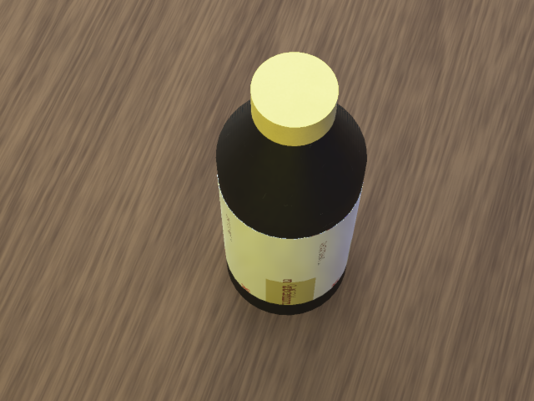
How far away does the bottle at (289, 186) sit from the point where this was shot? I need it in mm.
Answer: approximately 353 millimeters
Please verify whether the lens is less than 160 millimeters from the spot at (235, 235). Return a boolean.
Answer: false
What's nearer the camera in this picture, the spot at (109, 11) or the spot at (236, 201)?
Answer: the spot at (236, 201)
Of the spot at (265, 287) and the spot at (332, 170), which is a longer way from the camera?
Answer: the spot at (265, 287)
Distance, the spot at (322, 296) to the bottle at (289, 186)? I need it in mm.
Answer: approximately 110 millimeters
